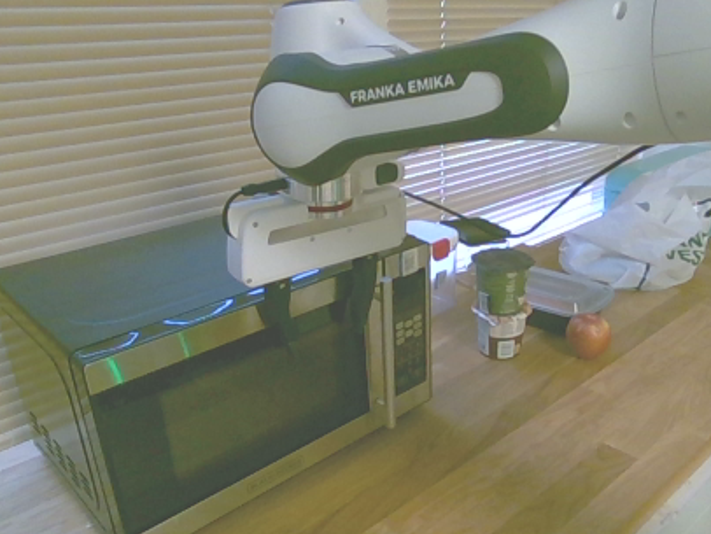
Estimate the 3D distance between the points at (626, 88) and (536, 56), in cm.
5.7
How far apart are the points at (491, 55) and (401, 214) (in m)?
0.34
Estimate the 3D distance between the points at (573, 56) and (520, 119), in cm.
4.7
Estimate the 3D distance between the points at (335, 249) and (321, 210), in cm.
5.4
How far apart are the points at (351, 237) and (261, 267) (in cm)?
10.3
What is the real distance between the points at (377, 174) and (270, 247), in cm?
12.9
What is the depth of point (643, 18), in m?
0.41
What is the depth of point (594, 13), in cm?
42.0
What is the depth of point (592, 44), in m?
0.42
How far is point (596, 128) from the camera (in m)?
0.44
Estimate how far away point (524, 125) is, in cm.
43.7
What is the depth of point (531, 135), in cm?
45.2
